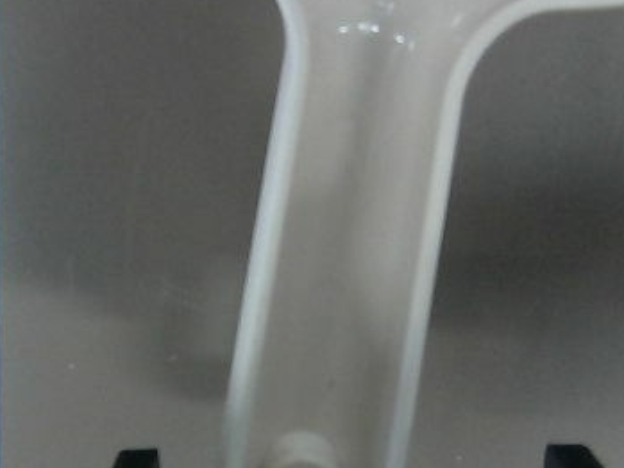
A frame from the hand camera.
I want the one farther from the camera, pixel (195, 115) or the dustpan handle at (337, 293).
Between pixel (195, 115) and the dustpan handle at (337, 293), the object deeper in the scene is pixel (195, 115).

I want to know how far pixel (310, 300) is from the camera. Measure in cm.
From the viewpoint of this photo, pixel (310, 300) is 14.6 cm away.

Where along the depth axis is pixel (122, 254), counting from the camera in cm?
From where the picture was taken, pixel (122, 254) is about 21.5 cm away.

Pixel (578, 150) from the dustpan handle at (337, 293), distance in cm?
Pixel (578, 150) and the dustpan handle at (337, 293) are 9.7 cm apart.

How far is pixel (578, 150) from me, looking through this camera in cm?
From the lens, pixel (578, 150) is about 21.4 cm away.

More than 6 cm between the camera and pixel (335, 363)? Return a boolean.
True

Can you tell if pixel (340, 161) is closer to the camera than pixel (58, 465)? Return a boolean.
True

